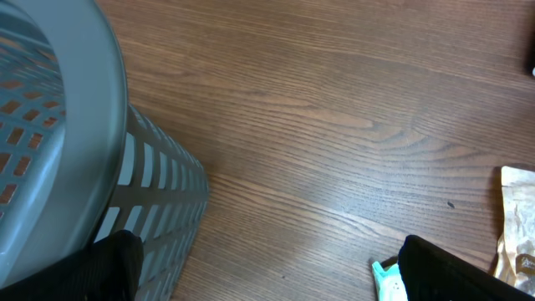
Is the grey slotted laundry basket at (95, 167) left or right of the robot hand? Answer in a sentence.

The grey slotted laundry basket is positioned to the gripper's left.

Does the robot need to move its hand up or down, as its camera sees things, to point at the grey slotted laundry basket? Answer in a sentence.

In my own camera frame, to point at the grey slotted laundry basket I have to go up.

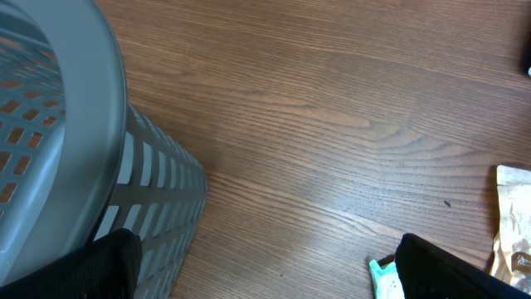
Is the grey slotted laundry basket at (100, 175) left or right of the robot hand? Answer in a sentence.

The grey slotted laundry basket is positioned to the gripper's left.

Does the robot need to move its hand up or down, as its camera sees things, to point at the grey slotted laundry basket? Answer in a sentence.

In my own camera frame, to point at the grey slotted laundry basket I have to go up.

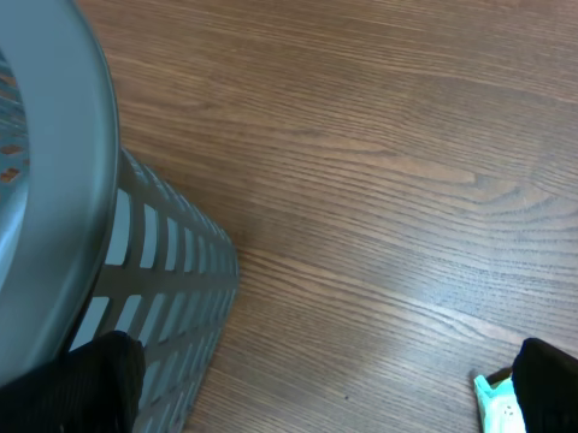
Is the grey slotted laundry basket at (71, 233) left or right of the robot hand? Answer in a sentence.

The grey slotted laundry basket is positioned to the gripper's left.

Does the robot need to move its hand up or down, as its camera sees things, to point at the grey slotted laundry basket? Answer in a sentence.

In my own camera frame, to point at the grey slotted laundry basket I have to go up.

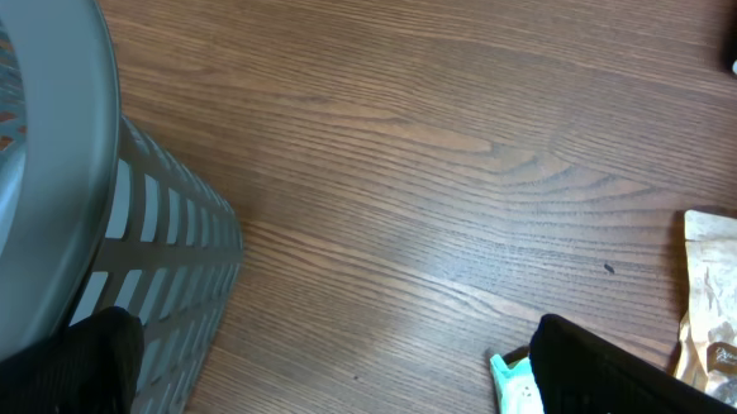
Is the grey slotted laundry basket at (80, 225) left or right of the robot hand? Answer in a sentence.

The grey slotted laundry basket at (80, 225) is positioned to the gripper's left.

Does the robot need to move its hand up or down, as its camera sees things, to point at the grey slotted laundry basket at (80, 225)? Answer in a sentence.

In my own camera frame, to point at the grey slotted laundry basket at (80, 225) I have to go up.

